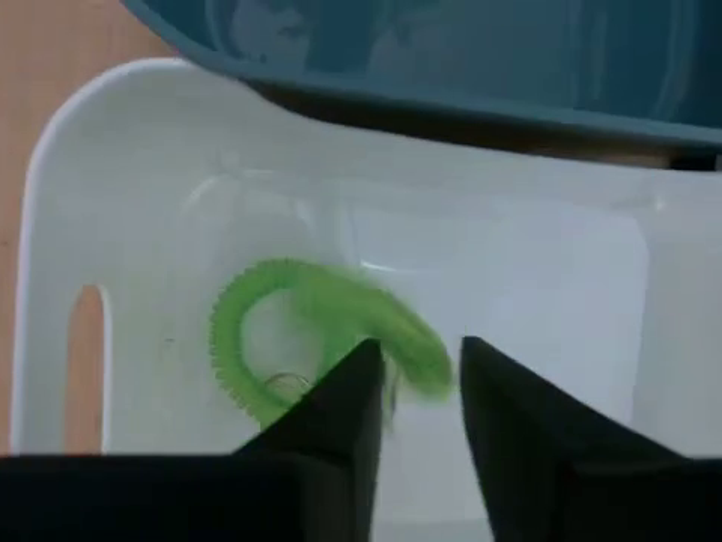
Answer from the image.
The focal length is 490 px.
Q1. camera to pixel (x=444, y=83) longer than camera to pixel (x=157, y=518)? Return a boolean.
A1. true

Q2. In the actual world, the green spring keychain @ (x=331, y=341) is how far from pixel (x=157, y=518)?
A2. 0.123 meters

Q3. What's the length of the vector from pixel (x=349, y=393) to pixel (x=593, y=365)?
A3. 0.140 meters

